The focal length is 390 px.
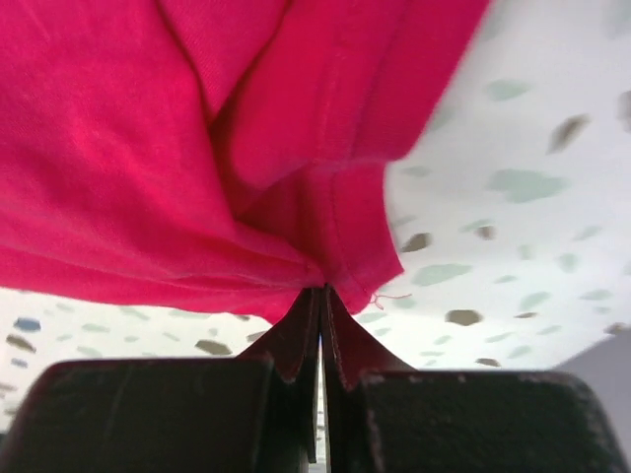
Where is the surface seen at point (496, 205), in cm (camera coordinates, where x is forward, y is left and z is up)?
(13.6, -6.1, 1.3)

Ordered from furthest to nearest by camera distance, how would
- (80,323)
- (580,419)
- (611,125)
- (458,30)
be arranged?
(80,323)
(611,125)
(458,30)
(580,419)

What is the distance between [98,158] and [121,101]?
0.86 inches

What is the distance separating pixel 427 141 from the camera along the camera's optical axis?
0.12 meters

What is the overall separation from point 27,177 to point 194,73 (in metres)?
0.06

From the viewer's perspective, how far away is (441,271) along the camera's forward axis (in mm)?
164

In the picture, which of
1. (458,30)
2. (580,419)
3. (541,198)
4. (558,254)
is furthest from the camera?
(558,254)

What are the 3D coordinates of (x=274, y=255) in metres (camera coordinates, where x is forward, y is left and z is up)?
(0.138, 0.017, -0.005)

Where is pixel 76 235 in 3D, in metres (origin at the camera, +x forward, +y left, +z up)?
(0.127, 0.082, 0.003)

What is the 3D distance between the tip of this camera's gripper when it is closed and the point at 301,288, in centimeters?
0.7

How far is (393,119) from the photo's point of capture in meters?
0.11

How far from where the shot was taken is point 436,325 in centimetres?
19.9

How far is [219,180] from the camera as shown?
11.7 centimetres

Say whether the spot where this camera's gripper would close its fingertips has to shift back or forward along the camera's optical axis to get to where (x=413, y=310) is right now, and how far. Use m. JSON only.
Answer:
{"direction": "forward", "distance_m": 0.039}

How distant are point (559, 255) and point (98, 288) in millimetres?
189

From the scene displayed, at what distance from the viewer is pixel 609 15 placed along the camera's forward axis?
9.0 cm

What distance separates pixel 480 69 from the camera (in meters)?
0.10

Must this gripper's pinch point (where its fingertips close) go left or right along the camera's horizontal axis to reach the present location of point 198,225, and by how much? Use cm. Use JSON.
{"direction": "left", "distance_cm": 3.9}

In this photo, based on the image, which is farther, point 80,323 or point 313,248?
point 80,323

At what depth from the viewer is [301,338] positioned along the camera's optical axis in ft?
0.29

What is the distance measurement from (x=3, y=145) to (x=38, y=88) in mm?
22

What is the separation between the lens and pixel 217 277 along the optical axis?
0.15m

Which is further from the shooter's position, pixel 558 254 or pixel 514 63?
pixel 558 254

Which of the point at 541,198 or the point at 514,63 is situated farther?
the point at 541,198

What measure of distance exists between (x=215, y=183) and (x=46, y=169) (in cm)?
5.0

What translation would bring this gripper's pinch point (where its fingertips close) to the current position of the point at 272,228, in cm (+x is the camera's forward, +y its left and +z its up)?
(-1.1, 1.7, 2.3)
